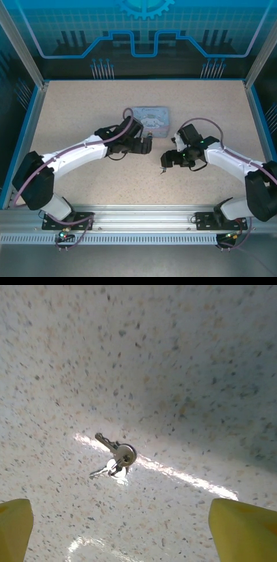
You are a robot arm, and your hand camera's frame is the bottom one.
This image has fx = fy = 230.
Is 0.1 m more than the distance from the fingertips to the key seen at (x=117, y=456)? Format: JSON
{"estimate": true}
